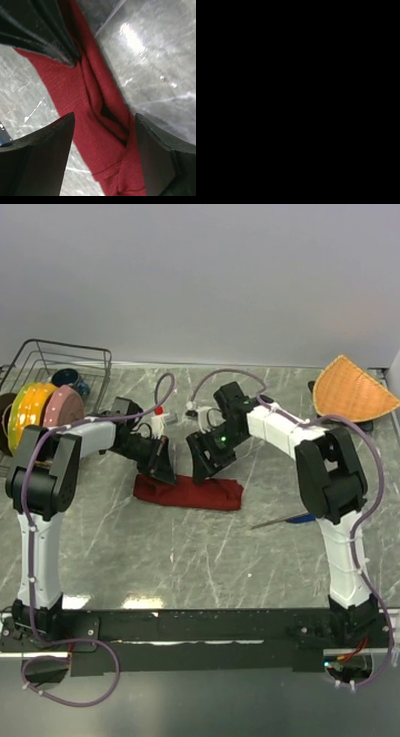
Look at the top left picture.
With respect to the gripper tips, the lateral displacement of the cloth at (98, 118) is 0.6cm left.
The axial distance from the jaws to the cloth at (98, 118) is 0.7cm.
